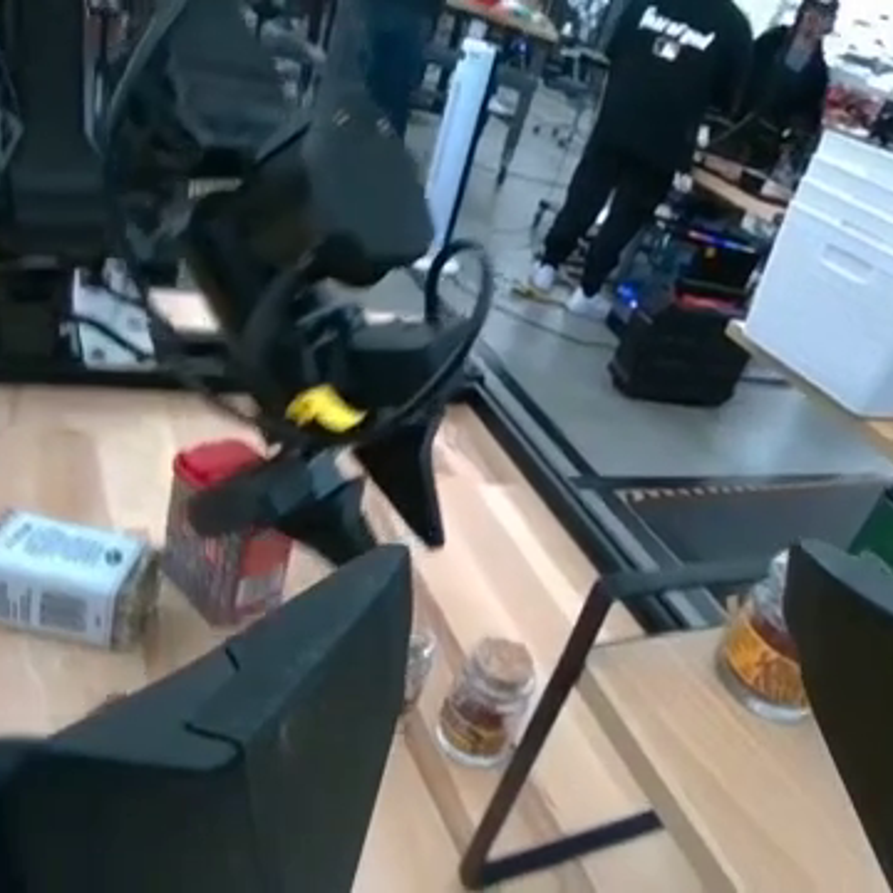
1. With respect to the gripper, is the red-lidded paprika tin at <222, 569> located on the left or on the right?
left
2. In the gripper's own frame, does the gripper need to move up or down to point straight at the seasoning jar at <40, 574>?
down
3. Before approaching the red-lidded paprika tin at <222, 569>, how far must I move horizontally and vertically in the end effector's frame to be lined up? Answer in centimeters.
left 16.9, then down 15.8
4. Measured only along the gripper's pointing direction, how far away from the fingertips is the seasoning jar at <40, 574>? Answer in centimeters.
24.0
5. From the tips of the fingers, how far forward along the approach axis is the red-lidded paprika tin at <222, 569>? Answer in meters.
0.279
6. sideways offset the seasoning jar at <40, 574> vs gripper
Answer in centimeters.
left 24.0
